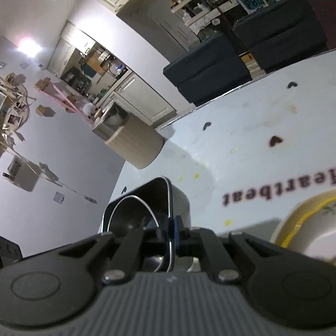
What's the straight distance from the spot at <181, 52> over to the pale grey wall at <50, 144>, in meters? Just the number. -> 1.789
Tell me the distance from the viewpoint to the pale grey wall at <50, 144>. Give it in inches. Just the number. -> 40.9
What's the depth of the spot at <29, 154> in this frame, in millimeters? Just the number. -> 953
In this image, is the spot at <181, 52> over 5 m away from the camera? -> No.
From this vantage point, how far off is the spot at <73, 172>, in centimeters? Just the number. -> 110.7
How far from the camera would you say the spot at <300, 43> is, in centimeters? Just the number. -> 49.1
